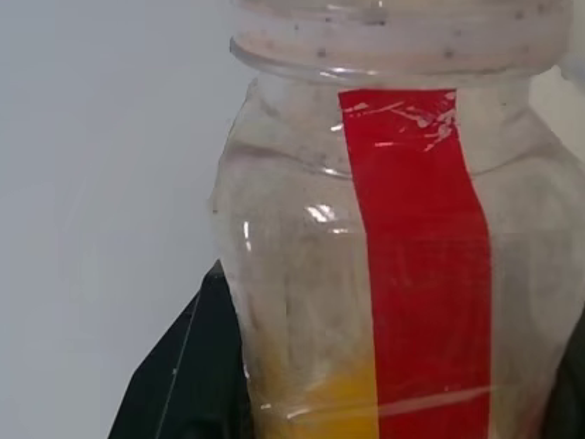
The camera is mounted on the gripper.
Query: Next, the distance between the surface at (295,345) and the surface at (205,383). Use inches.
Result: 0.4
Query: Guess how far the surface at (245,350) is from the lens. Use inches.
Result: 2.7
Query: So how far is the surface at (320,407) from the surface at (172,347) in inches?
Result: 0.7
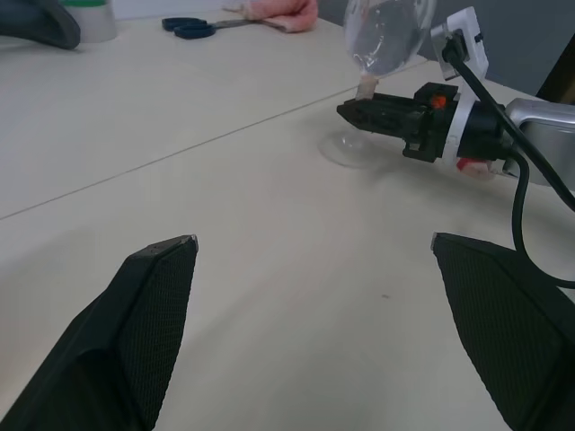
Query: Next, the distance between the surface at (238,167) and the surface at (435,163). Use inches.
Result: 7.9
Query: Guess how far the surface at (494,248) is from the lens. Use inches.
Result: 3.1
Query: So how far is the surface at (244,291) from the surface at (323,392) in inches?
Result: 2.9
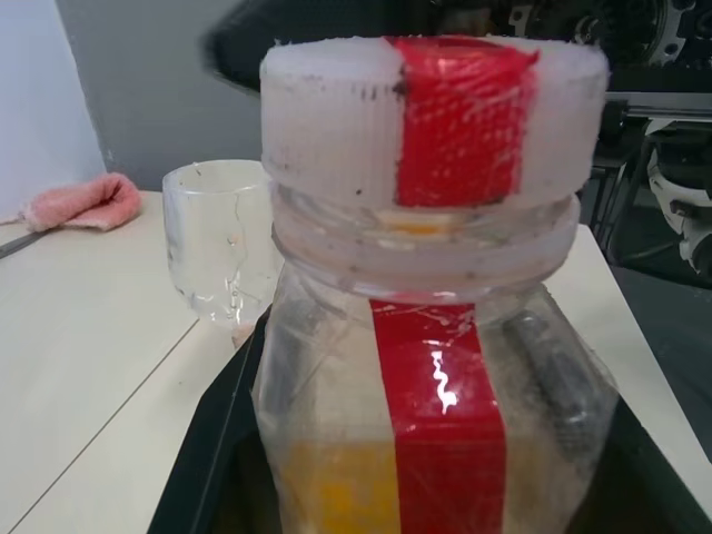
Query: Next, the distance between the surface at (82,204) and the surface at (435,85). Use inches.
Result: 27.4
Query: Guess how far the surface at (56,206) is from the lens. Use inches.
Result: 23.4
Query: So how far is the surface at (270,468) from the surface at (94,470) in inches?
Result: 11.1
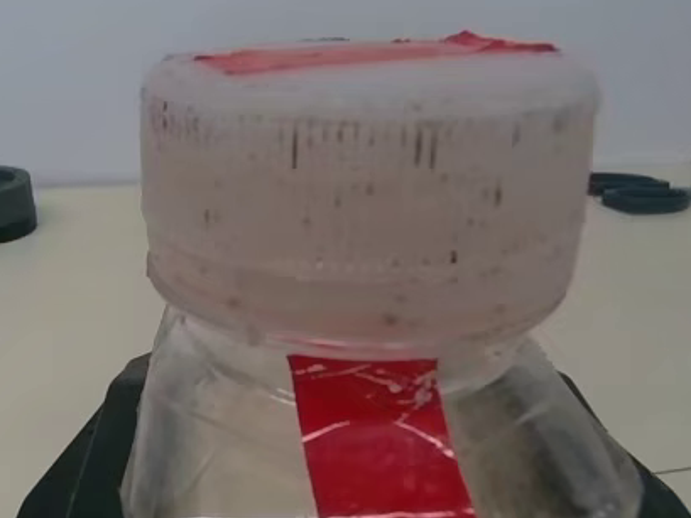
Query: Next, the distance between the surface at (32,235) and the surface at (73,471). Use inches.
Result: 16.1
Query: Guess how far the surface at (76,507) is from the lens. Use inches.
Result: 2.4
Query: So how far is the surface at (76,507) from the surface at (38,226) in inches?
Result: 16.9
